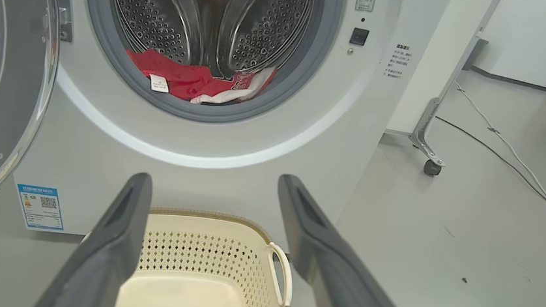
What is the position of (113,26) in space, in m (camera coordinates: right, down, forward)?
(-0.183, -0.148, 0.339)

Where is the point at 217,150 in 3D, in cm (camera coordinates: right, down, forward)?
(-7.9, -0.3, 45.4)

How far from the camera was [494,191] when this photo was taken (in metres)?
1.120

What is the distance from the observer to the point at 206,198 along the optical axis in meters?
0.488

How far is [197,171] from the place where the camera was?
0.455m

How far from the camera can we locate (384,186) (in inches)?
37.81

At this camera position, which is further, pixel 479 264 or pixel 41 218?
pixel 479 264

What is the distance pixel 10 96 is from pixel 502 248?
1056mm

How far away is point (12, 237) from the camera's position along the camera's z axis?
0.478m

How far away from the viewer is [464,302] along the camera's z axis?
27.63 inches

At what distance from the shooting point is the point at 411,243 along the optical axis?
798mm

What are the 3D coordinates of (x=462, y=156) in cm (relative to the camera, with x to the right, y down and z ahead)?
(68.0, 1.0, 126.8)

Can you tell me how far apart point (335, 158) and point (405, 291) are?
35.7 centimetres

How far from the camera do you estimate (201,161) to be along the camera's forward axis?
45.6cm

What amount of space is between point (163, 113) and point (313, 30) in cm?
22.0

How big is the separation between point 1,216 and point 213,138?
0.420 meters

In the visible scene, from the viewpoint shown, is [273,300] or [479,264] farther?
[479,264]

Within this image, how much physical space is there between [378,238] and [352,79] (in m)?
0.459

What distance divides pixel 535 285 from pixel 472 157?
1.901 feet

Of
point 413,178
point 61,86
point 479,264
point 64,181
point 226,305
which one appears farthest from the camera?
point 413,178

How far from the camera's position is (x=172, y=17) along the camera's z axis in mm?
586

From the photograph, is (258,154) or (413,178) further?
(413,178)

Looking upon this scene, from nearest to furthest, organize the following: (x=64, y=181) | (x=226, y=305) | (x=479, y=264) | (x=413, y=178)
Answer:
1. (x=64, y=181)
2. (x=226, y=305)
3. (x=479, y=264)
4. (x=413, y=178)
